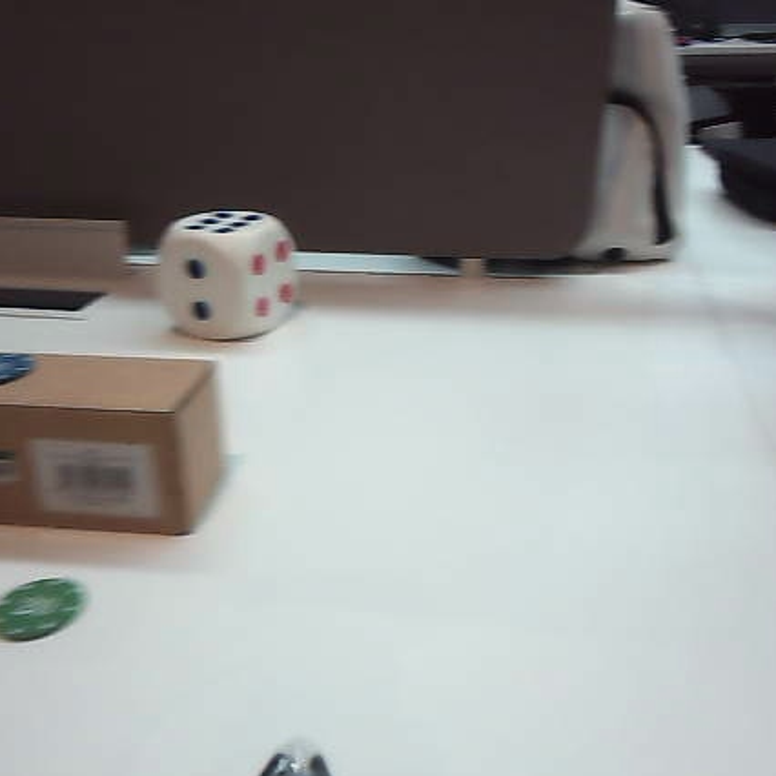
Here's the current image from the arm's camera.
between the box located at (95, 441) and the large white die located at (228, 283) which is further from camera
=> large white die
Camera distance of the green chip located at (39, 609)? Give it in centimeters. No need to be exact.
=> 36
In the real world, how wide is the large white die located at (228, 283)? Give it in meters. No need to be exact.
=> 0.11
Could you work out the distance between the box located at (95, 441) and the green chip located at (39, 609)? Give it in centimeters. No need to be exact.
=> 8
